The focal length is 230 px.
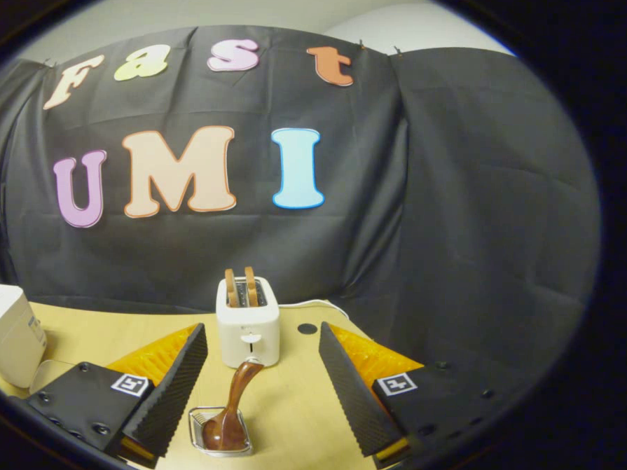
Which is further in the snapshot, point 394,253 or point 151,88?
point 394,253

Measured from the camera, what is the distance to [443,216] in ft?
2.40

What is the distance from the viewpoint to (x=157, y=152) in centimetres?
56.5

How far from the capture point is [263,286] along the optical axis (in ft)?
1.73

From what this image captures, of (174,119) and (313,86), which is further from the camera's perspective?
(313,86)

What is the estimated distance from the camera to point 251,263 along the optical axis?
2.460ft

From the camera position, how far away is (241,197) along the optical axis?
0.71 meters

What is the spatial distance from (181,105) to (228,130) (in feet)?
0.72

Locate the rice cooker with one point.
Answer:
(4, 333)

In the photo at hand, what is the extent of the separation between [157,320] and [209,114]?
2.654ft

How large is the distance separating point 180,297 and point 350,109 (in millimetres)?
1100

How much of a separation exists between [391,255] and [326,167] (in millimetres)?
480

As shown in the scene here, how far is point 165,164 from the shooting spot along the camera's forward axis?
58.7 cm

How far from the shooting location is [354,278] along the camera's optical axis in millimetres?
885

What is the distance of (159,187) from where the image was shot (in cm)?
59.3

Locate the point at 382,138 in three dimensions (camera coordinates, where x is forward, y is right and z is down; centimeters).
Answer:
(82.9, 30.5, -44.3)

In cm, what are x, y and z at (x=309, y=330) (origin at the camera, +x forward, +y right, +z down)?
(61.1, 0.1, 31.4)

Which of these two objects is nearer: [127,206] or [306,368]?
[306,368]
